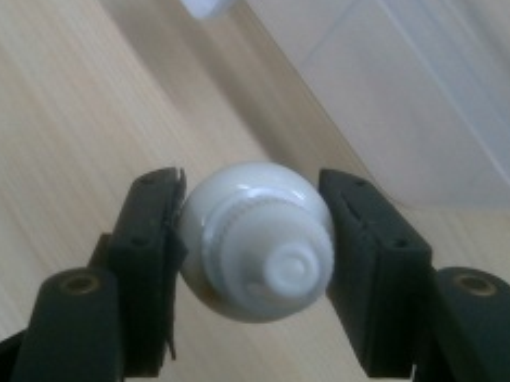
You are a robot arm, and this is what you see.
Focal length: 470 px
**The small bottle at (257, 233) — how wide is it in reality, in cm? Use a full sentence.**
The true width of the small bottle at (257, 233) is 2.6cm.

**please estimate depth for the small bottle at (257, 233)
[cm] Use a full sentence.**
Along the camera's viewing axis, the small bottle at (257, 233) is 7.7cm out.

